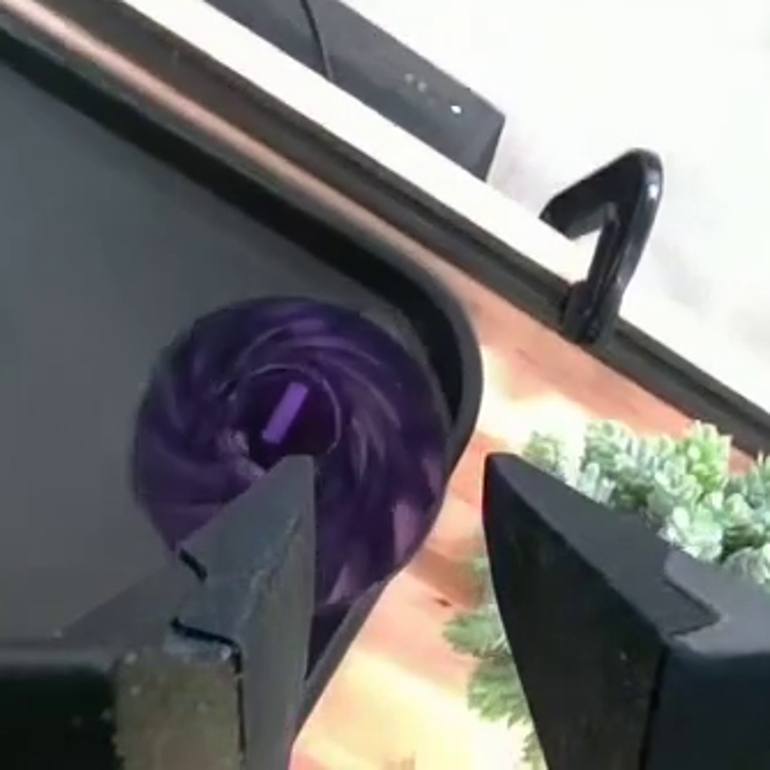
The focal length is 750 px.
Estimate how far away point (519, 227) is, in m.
0.366
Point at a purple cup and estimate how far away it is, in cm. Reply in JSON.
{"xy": [284, 379], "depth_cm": 21.6}
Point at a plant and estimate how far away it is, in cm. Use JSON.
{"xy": [750, 519], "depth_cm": 26.4}
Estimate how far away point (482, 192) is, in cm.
37.0
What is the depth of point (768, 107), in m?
1.263
